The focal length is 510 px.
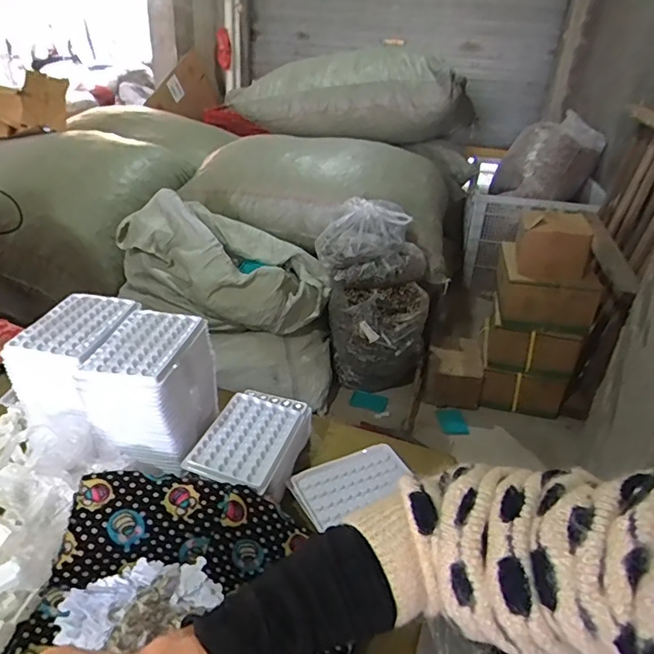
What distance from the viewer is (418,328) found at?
69.26 inches

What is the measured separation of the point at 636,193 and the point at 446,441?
1.433 meters

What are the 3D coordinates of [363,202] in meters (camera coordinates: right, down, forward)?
(0.127, -0.433, 1.763)

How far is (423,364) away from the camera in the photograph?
1.952 m

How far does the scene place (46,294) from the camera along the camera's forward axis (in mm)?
1974

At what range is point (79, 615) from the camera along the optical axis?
1.438ft

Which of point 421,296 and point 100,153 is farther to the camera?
point 100,153

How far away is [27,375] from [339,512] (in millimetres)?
360

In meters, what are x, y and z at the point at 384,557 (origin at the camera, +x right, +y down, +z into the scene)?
(0.038, 0.152, 0.335)

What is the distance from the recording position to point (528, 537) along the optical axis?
29.6 centimetres

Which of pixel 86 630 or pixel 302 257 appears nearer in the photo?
pixel 86 630

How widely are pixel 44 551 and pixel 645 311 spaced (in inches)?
58.43

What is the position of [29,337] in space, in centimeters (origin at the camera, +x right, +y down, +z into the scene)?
(-31.5, 1.1, 53.8)

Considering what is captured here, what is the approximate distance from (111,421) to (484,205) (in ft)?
8.511

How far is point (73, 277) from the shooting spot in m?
1.921

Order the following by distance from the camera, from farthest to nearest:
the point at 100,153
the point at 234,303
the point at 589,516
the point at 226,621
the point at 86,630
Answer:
the point at 100,153
the point at 234,303
the point at 86,630
the point at 226,621
the point at 589,516

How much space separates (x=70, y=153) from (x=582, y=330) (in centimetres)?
220.7

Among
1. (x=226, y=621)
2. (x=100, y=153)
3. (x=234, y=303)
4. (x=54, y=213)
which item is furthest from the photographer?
(x=100, y=153)

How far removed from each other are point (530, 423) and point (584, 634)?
5.725 ft

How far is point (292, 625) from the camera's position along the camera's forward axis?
31.1 cm

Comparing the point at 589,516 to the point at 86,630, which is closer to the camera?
the point at 589,516

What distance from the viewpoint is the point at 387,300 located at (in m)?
1.768

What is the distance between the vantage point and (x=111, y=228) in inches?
79.83
